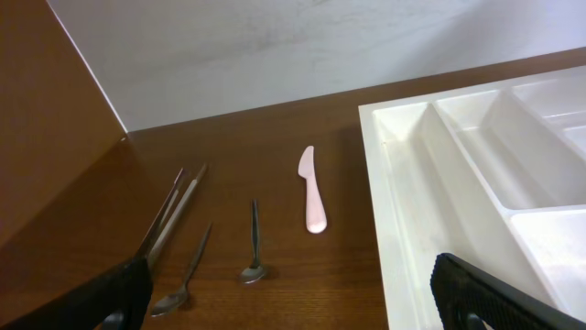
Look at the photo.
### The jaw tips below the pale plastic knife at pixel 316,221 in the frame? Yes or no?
Yes

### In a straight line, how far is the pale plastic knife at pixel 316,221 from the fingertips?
About 22.4 centimetres

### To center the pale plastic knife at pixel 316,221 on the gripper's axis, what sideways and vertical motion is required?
2.4 centimetres right, 12.0 centimetres down

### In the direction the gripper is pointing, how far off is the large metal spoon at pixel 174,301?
About 12.5 centimetres

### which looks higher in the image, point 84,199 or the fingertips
Point 84,199

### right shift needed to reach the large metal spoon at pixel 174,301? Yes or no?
No

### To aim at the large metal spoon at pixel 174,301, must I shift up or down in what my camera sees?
Down

